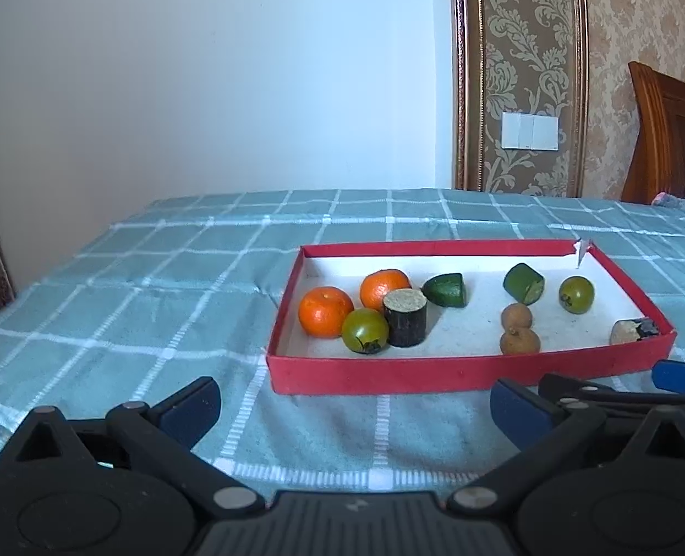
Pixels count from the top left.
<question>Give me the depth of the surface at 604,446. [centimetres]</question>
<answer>7.9</answer>
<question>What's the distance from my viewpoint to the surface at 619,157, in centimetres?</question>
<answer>102.6</answer>
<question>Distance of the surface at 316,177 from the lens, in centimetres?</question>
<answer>95.5</answer>
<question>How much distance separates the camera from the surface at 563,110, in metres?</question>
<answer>0.889</answer>
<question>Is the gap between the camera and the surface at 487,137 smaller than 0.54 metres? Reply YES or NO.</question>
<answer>NO</answer>
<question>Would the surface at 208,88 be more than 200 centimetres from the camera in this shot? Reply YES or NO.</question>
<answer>NO</answer>
